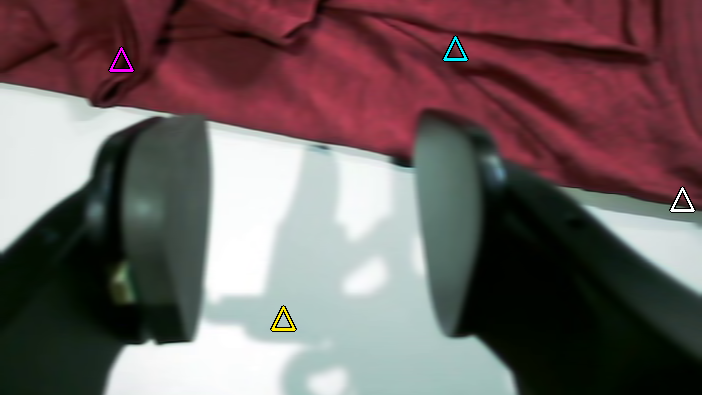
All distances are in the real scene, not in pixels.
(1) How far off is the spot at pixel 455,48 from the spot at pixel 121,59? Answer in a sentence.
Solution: That's roughly 7.1 in.
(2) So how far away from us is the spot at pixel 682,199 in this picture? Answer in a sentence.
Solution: The spot at pixel 682,199 sits about 11.7 in away.
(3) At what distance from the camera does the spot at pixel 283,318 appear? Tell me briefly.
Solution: Somewhere near 10.9 in.
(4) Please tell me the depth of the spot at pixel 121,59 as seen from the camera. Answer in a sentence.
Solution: The camera is 10.7 in from the spot at pixel 121,59.
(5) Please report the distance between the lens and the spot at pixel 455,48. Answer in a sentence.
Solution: It's 11.6 in away.
